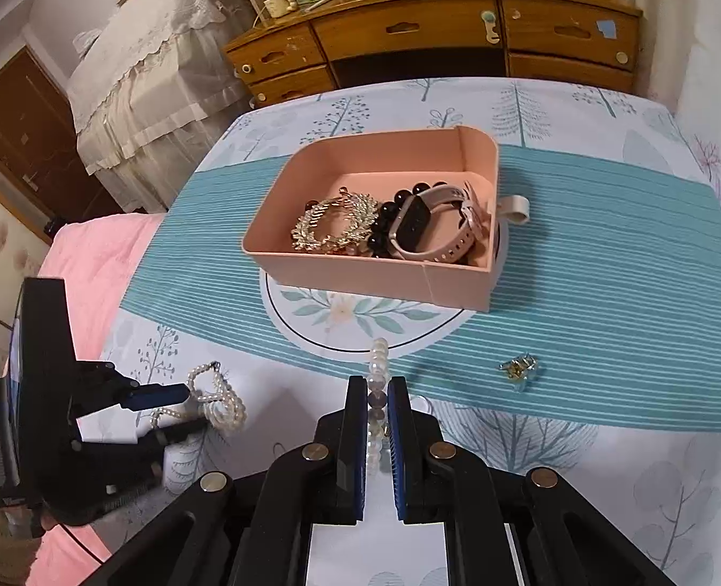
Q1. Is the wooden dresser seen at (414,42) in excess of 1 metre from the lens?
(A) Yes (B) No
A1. (B)

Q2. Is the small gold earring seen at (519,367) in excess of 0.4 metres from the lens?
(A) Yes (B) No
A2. (B)

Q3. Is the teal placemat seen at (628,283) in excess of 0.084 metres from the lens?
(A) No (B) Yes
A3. (B)

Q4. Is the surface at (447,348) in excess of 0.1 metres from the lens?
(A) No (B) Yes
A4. (B)

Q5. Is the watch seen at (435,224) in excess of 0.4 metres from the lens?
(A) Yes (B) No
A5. (B)

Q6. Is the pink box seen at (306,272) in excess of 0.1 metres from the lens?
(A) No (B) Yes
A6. (B)

